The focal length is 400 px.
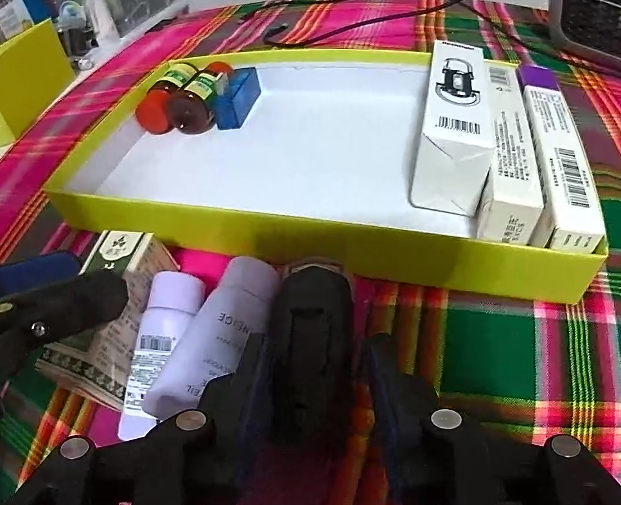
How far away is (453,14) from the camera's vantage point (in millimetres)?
354

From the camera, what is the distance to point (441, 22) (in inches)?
13.33

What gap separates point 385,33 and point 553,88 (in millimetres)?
204

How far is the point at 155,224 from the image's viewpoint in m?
0.179

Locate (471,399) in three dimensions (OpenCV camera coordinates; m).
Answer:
(0.056, 0.052, 0.125)

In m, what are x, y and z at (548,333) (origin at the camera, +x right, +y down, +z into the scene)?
(0.093, 0.033, 0.133)

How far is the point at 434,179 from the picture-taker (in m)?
0.161

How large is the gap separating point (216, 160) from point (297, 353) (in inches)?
5.73

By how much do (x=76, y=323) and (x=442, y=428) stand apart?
0.110 m

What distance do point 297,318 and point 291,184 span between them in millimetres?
92

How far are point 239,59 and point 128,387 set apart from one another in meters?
0.229

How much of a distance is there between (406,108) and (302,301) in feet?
0.524

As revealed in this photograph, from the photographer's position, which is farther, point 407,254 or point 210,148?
point 210,148

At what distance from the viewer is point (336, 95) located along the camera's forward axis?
0.254m

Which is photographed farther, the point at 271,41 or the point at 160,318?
the point at 271,41

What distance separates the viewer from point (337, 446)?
0.123 m

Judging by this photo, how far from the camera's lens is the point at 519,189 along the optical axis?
0.445ft

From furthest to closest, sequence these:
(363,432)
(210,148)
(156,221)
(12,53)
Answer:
(12,53), (210,148), (156,221), (363,432)

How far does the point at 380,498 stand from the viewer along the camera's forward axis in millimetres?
110

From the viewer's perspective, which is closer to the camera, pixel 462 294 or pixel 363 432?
pixel 363 432

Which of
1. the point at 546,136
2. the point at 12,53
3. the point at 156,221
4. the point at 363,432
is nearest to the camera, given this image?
the point at 363,432

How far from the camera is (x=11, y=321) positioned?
0.087 metres

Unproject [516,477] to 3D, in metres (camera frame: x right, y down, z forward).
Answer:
(0.041, 0.046, 0.063)
